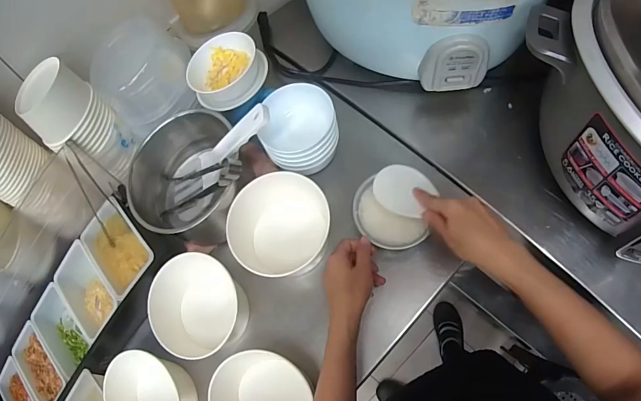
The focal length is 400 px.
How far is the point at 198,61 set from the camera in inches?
21.78

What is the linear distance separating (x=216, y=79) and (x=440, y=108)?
0.370 metres

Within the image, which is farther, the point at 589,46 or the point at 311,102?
the point at 311,102

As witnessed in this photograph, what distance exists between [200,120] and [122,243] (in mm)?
214

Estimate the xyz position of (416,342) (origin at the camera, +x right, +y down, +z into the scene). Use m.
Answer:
(0.309, 0.476, 1.253)

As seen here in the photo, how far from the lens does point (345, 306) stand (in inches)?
16.86

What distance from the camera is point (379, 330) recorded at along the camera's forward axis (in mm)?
524

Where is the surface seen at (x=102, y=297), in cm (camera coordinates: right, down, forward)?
(-34.9, 13.8, 54.6)

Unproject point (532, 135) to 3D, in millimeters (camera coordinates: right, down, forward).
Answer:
(337, -112, 576)

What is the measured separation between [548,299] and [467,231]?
0.372 feet

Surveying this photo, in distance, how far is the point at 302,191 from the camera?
0.520 meters

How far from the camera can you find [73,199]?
0.537m

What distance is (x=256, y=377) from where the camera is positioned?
0.476 metres

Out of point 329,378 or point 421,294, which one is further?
point 421,294

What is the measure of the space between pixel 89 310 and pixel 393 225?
0.487 metres

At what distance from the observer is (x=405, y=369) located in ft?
4.121

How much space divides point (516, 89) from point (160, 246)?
23.89 inches

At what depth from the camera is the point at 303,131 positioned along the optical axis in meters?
0.545

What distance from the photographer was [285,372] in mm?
451

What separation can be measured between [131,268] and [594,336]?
581 millimetres
